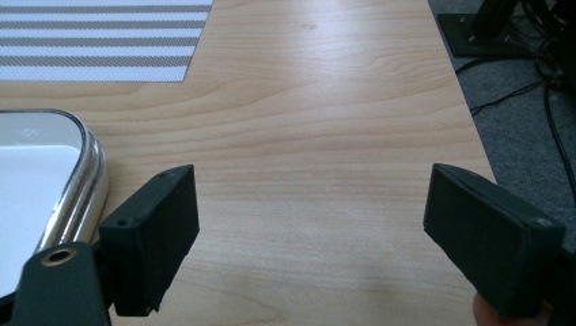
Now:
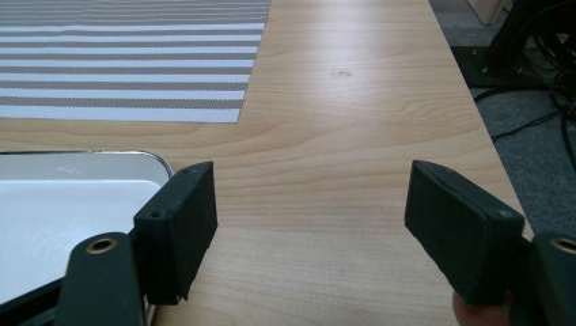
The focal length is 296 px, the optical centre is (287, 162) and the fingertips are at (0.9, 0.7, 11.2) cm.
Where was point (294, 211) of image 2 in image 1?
[239, 177]
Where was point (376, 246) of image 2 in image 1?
[329, 214]
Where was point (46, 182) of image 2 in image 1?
out of view
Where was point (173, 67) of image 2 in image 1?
[114, 21]
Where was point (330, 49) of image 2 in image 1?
[294, 1]
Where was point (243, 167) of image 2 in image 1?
[186, 130]
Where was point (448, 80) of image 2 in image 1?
[422, 33]
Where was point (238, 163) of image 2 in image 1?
[180, 126]
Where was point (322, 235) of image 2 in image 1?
[269, 203]
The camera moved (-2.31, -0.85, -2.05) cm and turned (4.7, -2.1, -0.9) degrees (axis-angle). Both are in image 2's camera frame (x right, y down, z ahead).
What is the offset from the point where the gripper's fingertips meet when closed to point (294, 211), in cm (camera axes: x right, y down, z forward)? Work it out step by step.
Match in image 1: (239, 177)
Lens distortion: small
With the camera's turn undone = (239, 177) rotated by (-4.7, 2.1, 0.9) degrees = (249, 201)
Disparity in x = 249 - 294 = -45 px
Pixels from centre = 249 - 287 = -38 px
Depth = (focal length * move right - pixels from centre * move ahead) / disparity = (296 * (-2.31) - (-38) * (-2.05)) / (-45) = (-683.76 - 77.9) / (-45) = -761.66 / (-45) = 16.9 cm
Right of the camera = (x - centre x) * depth / focal length = (294 - 287) * 16.9 / 296 = 0.4 cm
Down from the camera = (y - centre y) * depth / focal length = (211 - 162) * 16.9 / 296 = 2.8 cm
From the fingertips = (right, down, depth) - fingertips = (0.4, 2.8, 16.9) - (0.9, 0.7, 11.2) = (-0.5, 2.1, 5.7) cm
Is that point where the fingertips would close? no
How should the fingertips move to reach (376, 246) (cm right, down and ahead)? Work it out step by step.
Match in image 1: (329, 214)
Lens distortion: small
With the camera's turn undone = (329, 214) rotated by (-4.7, 2.1, 0.9) degrees = (340, 241)
Disparity in x = 340 - 376 = -36 px
Pixels from centre = 340 - 287 = 53 px
Depth = (focal length * move right - pixels from centre * move ahead) / disparity = (296 * (-2.31) - 53 * (-2.05)) / (-36) = (-683.76 - (-108.65)) / (-36) = -575.11 / (-36) = 16.0 cm
Right of the camera = (x - centre x) * depth / focal length = (376 - 287) * 16.0 / 296 = 4.8 cm
Down from the camera = (y - centre y) * depth / focal length = (246 - 162) * 16.0 / 296 = 4.5 cm
From the fingertips = (right, down, depth) - fingertips = (4.8, 4.5, 16.0) - (0.9, 0.7, 11.2) = (3.9, 3.8, 4.8) cm
Is that point where the fingertips would close? no
